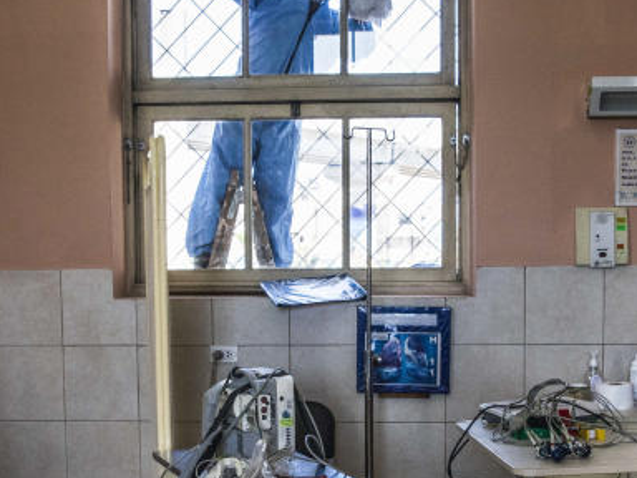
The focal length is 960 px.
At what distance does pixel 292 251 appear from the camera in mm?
3979

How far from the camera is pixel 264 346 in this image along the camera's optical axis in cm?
374

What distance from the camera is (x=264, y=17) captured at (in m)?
4.05

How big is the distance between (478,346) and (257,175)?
1.14 metres

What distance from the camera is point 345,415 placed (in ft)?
12.2

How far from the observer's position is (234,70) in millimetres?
4036

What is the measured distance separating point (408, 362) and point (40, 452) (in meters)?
1.52

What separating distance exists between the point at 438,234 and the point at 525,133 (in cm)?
53

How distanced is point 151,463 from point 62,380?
0.49m

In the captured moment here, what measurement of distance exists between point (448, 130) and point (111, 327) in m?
1.55

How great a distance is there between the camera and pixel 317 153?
401 cm

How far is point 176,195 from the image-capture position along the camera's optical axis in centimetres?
403

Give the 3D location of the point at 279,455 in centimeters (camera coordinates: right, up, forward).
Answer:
(-11, -60, 262)

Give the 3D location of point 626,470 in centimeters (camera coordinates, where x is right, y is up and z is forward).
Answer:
(82, -61, 251)

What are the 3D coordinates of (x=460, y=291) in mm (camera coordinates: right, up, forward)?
(561, -212, 3820)

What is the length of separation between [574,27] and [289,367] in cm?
166

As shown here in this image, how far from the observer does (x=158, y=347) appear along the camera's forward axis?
118 inches

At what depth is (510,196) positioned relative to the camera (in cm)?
369
